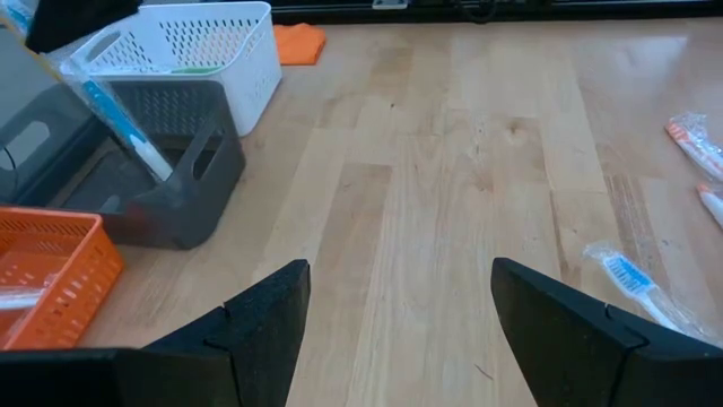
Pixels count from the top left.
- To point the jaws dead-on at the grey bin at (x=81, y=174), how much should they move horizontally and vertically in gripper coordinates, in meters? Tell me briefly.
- Shift 0.318 meters left and 0.046 meters down.
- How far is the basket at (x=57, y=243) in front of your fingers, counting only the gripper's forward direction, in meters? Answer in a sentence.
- Measured along the approach axis, the fingertips are short of the basket at (x=57, y=243) by 0.181 meters.
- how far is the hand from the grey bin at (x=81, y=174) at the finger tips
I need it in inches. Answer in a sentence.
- From the end effector fingertips to the grey bin at (x=81, y=174) it is 16.9 inches.
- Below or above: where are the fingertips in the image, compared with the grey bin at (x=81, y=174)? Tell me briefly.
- The fingertips appear below the grey bin at (x=81, y=174) in the image.
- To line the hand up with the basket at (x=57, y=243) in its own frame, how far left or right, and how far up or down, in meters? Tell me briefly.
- The gripper should go 0.272 meters left and 0.079 meters down.
